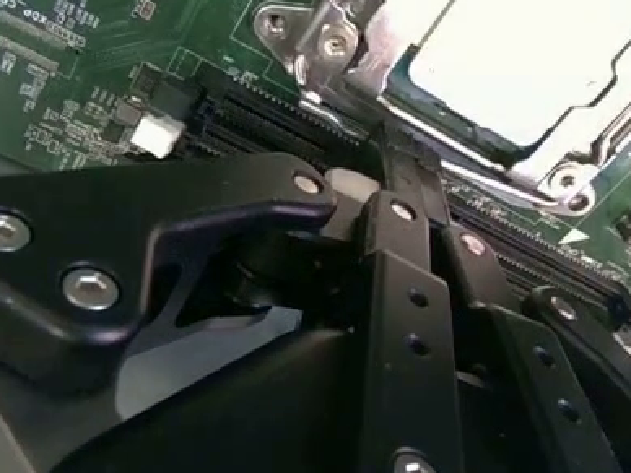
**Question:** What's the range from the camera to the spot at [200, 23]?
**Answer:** 14.0 cm

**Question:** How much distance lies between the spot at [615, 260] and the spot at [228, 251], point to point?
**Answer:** 13.0 cm

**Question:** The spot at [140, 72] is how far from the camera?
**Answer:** 14.7 cm

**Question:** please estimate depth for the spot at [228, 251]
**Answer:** 11.0 cm

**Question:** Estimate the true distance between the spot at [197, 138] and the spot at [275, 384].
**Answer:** 8.1 cm

